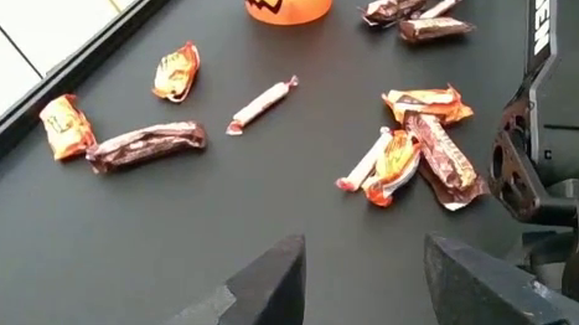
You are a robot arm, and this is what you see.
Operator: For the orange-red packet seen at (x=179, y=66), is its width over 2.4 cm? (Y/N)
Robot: Y
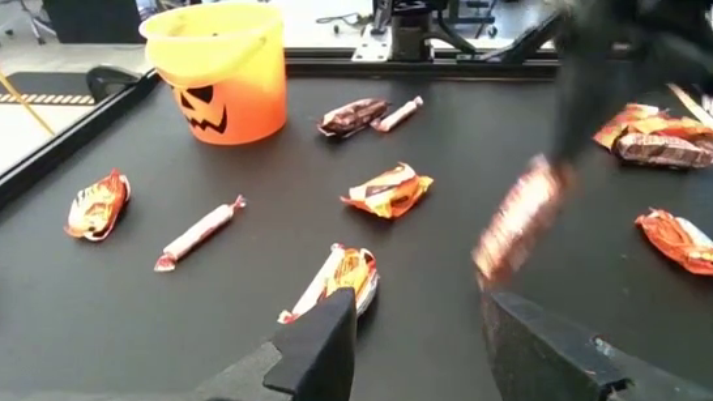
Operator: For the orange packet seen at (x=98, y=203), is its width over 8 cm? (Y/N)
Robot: N
